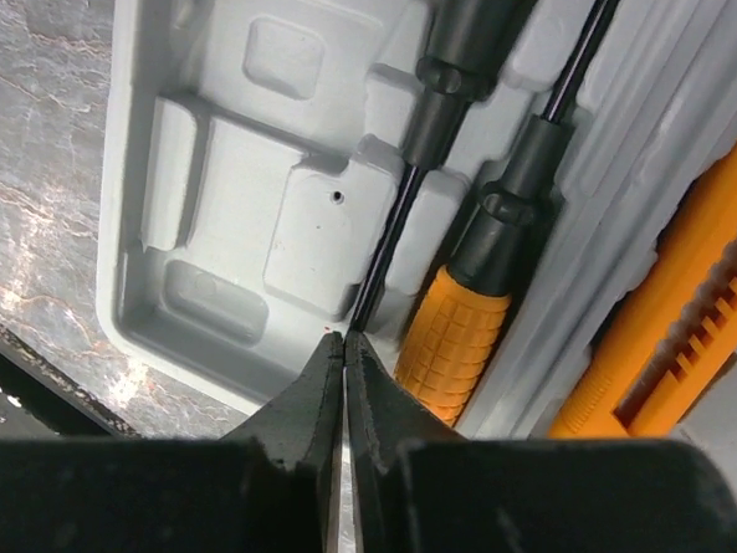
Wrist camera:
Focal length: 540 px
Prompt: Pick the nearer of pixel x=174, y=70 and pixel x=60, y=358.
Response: The nearer one is pixel x=174, y=70.

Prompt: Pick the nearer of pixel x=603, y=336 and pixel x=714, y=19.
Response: The nearer one is pixel x=714, y=19.

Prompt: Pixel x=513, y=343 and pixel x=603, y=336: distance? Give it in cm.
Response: Roughly 2.1 centimeters.

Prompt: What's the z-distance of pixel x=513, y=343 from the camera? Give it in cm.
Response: It's about 13.3 centimeters away.

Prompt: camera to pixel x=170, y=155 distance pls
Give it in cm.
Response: Its depth is about 14.4 centimeters.

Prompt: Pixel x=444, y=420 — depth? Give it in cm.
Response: 14.5 centimeters.

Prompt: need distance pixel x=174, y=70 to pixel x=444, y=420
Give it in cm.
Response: Just about 11.8 centimeters.

